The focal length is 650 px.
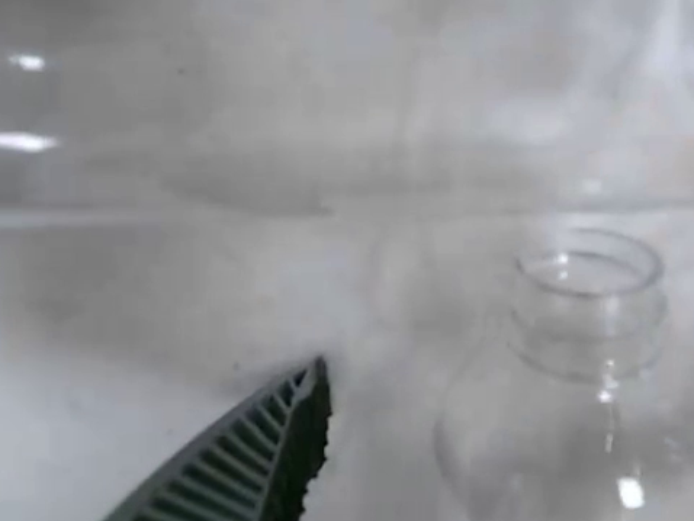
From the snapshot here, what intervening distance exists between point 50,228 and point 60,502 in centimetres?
7.1

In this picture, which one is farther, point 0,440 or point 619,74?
point 0,440

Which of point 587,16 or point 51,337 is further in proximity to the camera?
point 51,337

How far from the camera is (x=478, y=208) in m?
0.10

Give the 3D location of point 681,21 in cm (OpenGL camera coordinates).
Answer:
(4.6, 3.3, -8.7)

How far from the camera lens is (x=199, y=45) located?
0.10 meters

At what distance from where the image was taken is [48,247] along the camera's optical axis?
114mm

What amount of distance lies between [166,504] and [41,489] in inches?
3.00

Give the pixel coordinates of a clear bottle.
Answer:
(582, 407)

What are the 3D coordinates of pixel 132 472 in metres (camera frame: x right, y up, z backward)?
(-0.045, -0.045, -0.142)

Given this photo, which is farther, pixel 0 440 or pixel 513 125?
pixel 0 440

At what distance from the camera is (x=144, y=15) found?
93mm

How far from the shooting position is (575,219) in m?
0.10

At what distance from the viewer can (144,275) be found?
4.53 inches

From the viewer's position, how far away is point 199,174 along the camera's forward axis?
0.10m

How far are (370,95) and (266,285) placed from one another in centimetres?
3.8

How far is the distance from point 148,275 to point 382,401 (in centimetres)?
4.8

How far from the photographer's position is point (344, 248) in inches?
4.31
